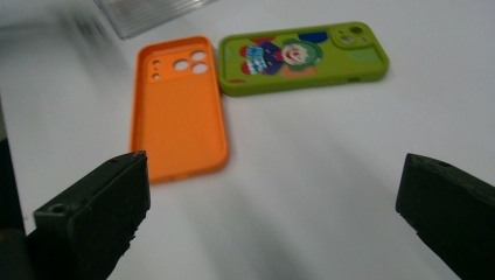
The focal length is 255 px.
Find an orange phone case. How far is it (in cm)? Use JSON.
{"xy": [178, 108], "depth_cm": 22.6}
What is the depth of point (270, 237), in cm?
16.0
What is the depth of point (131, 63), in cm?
27.3
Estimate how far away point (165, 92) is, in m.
0.24
